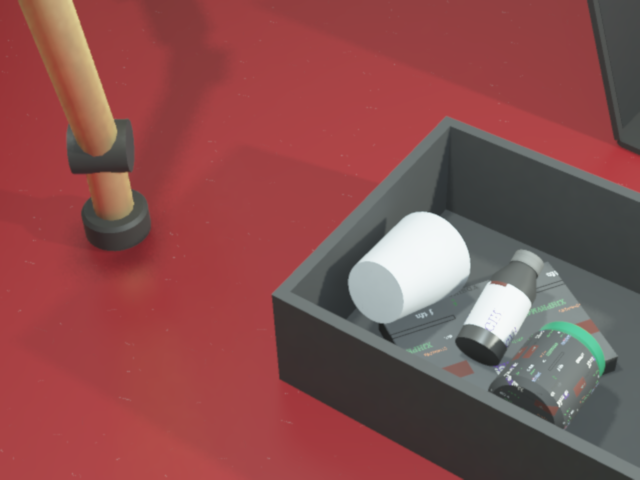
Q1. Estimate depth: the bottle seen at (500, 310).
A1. 110.5 cm

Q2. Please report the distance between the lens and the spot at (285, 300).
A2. 106.9 cm

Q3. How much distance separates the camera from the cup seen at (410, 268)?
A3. 110.3 cm

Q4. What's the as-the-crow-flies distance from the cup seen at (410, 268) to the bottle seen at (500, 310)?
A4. 9.1 cm

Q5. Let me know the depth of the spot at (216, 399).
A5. 114.4 cm

